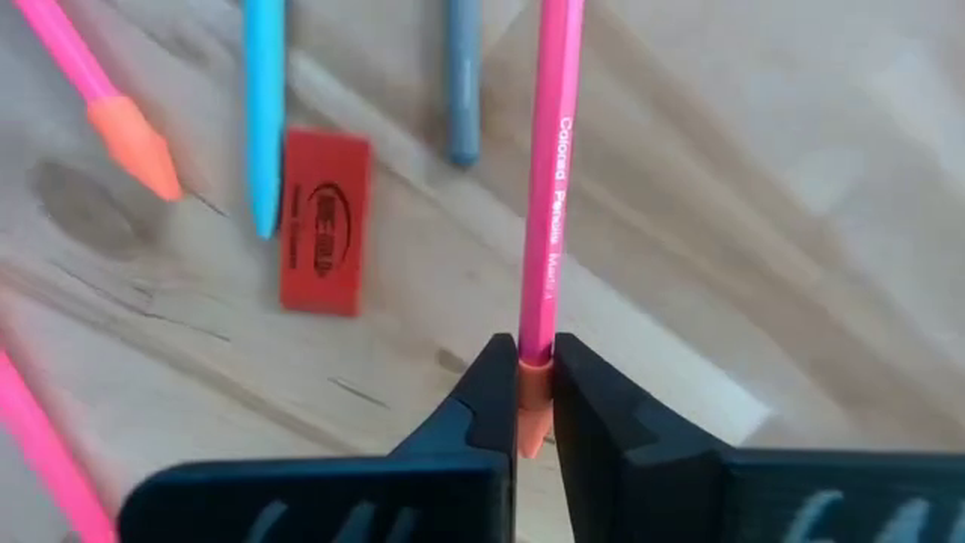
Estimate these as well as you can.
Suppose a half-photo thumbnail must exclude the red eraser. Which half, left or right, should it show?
right
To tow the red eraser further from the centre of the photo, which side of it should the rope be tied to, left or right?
left
